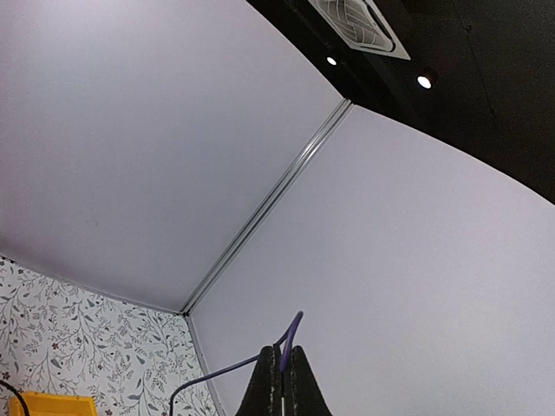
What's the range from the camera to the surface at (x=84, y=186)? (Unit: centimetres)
67.7 centimetres
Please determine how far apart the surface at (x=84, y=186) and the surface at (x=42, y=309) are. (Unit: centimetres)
35.6 centimetres
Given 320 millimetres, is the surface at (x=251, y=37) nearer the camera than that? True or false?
false
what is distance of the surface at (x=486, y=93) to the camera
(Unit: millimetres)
2733 millimetres
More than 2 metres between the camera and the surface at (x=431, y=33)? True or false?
true
